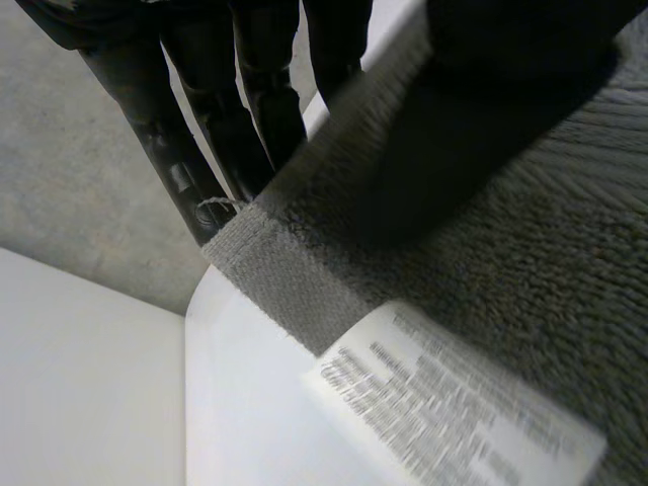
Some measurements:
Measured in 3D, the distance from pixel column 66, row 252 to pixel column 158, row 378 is 22.8 cm.
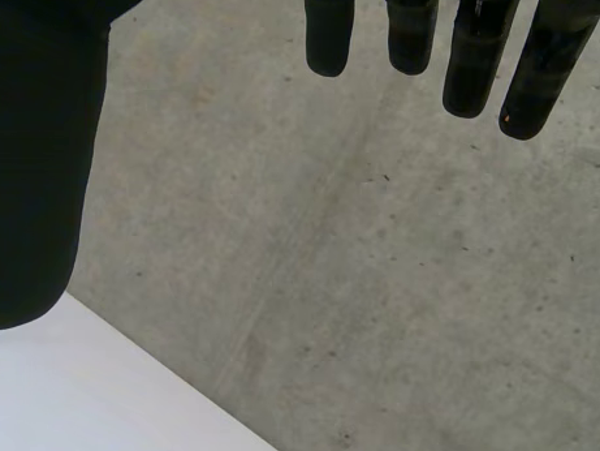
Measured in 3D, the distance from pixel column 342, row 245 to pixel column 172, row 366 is 34.0 cm.
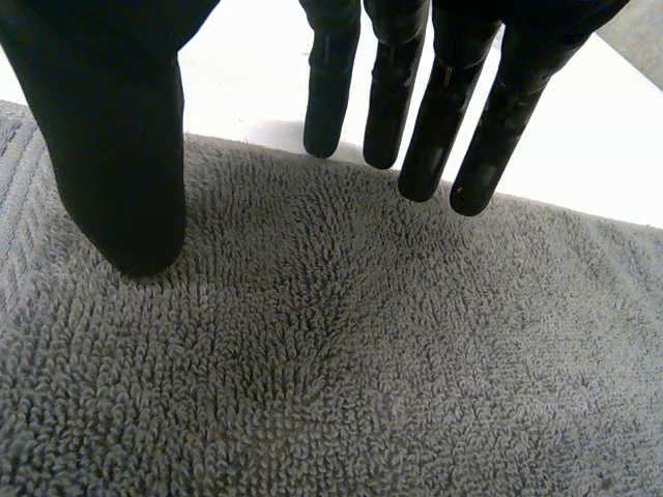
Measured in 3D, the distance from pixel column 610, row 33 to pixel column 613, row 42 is 2.2 cm.
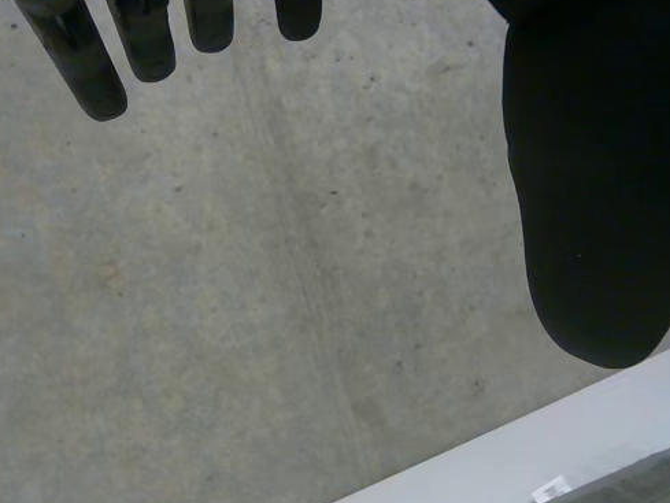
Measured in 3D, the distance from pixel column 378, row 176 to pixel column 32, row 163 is 47.3 cm.
